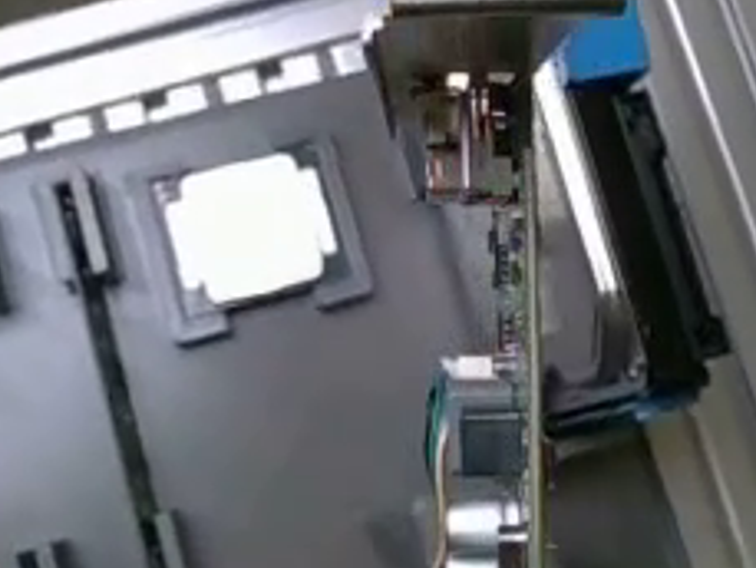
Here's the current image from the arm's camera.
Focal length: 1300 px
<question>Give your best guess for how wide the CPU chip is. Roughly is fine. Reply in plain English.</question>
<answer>A gripper closing on the CPU chip needs an opening of about 5 cm.</answer>
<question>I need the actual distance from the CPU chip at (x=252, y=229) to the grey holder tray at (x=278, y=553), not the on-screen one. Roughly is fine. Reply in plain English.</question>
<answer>Between the CPU chip and the grey holder tray, the distance is 10 cm.</answer>
